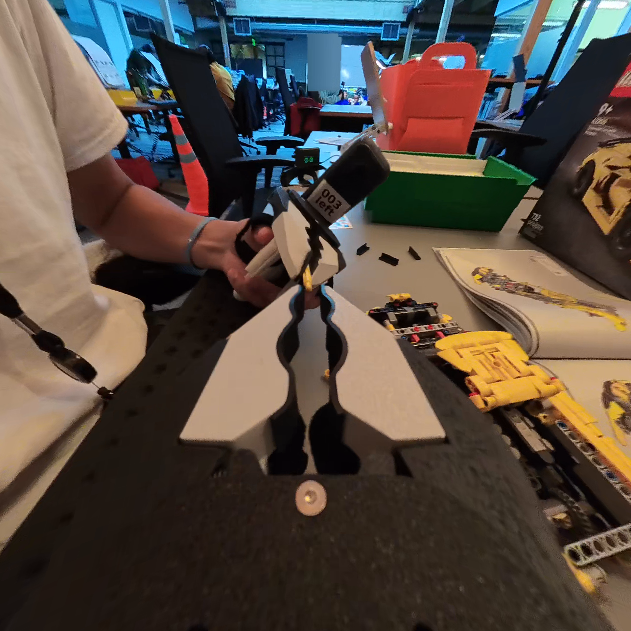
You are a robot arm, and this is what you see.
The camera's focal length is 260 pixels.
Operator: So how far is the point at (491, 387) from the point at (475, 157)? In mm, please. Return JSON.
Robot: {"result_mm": 668}
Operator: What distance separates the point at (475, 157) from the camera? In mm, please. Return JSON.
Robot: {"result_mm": 625}
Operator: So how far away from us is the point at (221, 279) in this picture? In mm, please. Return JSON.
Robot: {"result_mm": 336}
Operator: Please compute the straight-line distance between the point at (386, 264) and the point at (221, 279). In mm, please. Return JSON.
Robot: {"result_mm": 255}
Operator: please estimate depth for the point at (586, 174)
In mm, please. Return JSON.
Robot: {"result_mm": 415}
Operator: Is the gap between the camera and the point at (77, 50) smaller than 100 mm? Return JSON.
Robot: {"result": false}
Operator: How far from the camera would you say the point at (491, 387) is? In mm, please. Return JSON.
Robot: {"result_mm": 175}
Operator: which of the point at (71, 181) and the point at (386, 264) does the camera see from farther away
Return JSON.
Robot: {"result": "point at (386, 264)"}
